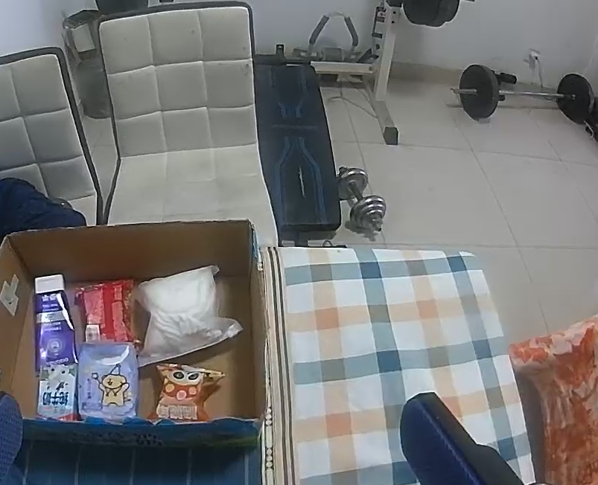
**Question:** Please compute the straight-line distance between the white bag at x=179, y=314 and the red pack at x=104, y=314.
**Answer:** Roughly 0.106 metres.

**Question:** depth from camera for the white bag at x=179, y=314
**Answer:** Roughly 0.561 metres.

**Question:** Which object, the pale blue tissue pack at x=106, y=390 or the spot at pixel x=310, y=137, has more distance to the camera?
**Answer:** The spot at pixel x=310, y=137.

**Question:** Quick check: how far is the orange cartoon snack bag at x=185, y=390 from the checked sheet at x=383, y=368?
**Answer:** Roughly 0.256 metres.

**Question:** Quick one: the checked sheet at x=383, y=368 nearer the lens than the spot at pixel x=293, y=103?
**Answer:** Yes.

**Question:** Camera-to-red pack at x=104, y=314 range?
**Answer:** Roughly 0.563 metres.

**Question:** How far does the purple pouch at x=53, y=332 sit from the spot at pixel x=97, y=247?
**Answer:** Roughly 0.131 metres.

